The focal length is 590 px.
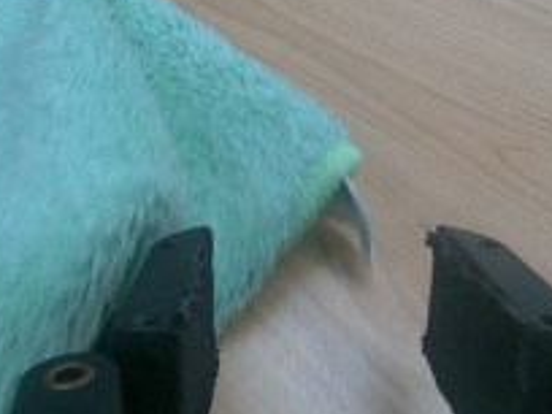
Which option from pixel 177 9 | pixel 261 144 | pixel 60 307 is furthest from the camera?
pixel 177 9

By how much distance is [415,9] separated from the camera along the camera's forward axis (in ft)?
0.642

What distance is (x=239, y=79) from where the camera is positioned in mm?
173

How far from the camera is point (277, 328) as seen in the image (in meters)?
0.140

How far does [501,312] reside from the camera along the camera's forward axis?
7.8 cm

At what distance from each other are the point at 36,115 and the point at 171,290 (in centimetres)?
10.8

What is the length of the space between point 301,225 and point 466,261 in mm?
61

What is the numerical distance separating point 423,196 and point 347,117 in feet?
0.109

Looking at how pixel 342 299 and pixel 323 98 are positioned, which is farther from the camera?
pixel 323 98

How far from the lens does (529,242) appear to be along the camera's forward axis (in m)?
0.150

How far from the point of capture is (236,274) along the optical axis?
13.8 cm

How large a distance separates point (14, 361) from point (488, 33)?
0.538 feet

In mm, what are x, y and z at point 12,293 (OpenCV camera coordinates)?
(-57, 19, 126)

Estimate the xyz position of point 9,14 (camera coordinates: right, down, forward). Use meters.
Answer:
(-0.088, -0.063, 0.195)

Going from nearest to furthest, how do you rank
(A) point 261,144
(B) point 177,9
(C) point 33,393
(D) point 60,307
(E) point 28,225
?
(C) point 33,393, (D) point 60,307, (E) point 28,225, (A) point 261,144, (B) point 177,9

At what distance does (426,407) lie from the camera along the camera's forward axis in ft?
0.423

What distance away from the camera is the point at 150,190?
14.4cm

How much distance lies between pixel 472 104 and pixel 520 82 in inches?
0.68

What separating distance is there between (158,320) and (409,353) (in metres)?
0.079

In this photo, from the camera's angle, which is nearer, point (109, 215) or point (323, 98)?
point (109, 215)

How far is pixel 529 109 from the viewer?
172 millimetres

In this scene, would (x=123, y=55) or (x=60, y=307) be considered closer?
(x=60, y=307)

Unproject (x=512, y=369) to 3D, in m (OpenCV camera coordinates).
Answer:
(0.031, 0.021, 0.075)
